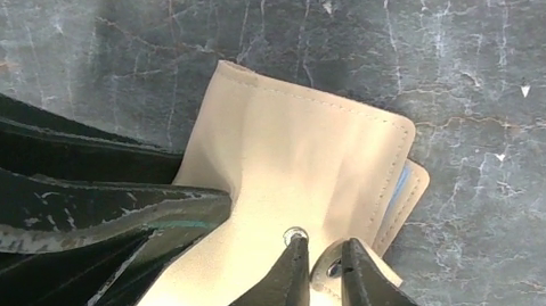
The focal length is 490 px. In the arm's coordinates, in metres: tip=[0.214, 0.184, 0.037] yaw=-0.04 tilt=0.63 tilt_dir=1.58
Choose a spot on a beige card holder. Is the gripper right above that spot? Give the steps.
Beige card holder: at (298, 148)
Where the gripper would land: (327, 226)
Error right in the picture ≈ -0.009 m
Error up in the picture ≈ 0.027 m
Picture right, in the arm's axes = (cos(yaw), sin(yaw)) = (cos(-0.04), sin(-0.04)) = (0.999, -0.040)
Picture up, in the arm's axes = (-sin(yaw), cos(yaw)) = (0.040, 0.999)
Move = error right × picture right + error up × picture up = -0.009 × (0.999, -0.040) + 0.027 × (0.040, 0.999) = (-0.008, 0.027) m
Target = tip + move = (0.214, 0.184) + (-0.008, 0.027) = (0.206, 0.211) m
Length of the move = √((-0.008)² + 0.027²) = 0.028 m
Lined up (within 0.02 m)? 0.028 ≥ 0.02, so no
